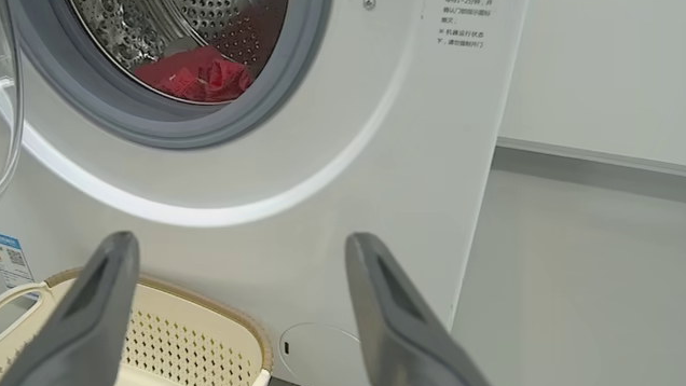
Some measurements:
**Calculate the distance from point 331,262 to point 451,13. (Unit: m) Return JSON.**
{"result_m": 0.217}

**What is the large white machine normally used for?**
It is normally used for washing clothes.

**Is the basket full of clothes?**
No, it looks empty.

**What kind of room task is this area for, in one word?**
Laundry

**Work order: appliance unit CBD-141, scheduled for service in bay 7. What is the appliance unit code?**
The appliance unit code is CBD-141.

